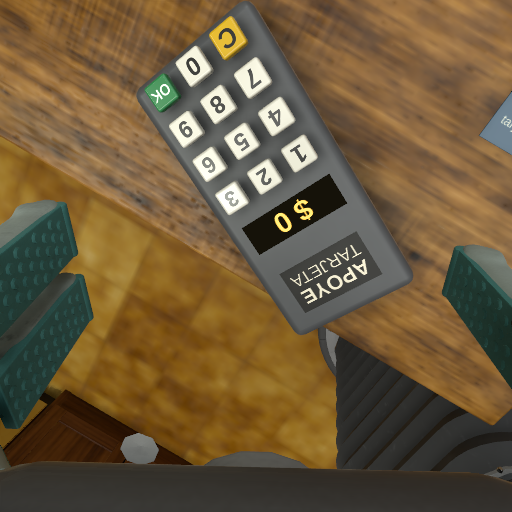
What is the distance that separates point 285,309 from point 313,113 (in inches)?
6.13

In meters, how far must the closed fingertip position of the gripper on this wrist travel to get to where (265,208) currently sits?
0.18

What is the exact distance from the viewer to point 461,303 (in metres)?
0.12

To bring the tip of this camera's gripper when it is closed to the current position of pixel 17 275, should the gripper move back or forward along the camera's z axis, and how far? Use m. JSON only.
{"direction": "back", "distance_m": 0.032}

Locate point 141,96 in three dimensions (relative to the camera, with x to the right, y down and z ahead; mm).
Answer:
(-86, -120, 301)

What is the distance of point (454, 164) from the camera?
0.997ft

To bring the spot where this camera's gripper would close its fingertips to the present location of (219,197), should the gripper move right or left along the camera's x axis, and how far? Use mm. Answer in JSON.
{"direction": "left", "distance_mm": 30}

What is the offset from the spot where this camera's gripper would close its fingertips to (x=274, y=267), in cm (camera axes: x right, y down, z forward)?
(1.3, 0.6, 19.3)

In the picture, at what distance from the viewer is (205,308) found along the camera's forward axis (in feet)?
4.67

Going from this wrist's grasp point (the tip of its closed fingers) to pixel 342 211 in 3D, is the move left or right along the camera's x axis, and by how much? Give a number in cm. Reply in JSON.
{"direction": "right", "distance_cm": 6.3}

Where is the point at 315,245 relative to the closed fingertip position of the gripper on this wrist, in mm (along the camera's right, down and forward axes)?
(44, -11, 180)

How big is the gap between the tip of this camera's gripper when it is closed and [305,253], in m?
0.19

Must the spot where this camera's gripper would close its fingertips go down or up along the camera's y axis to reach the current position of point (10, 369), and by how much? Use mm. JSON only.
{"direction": "down", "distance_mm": 25}

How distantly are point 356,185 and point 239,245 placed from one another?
102 millimetres

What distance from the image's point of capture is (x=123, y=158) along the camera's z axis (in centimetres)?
35.1

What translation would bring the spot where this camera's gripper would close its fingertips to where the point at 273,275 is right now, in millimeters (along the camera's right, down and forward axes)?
(12, 13, 195)

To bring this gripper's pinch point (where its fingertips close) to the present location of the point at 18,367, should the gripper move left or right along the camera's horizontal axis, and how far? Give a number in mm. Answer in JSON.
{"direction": "left", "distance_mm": 63}

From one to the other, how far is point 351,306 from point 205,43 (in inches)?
8.86

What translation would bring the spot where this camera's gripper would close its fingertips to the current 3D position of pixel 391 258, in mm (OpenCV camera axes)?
(101, -1, 173)

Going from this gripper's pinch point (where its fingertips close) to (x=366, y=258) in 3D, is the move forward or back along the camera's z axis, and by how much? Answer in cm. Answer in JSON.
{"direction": "forward", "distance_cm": 17.6}
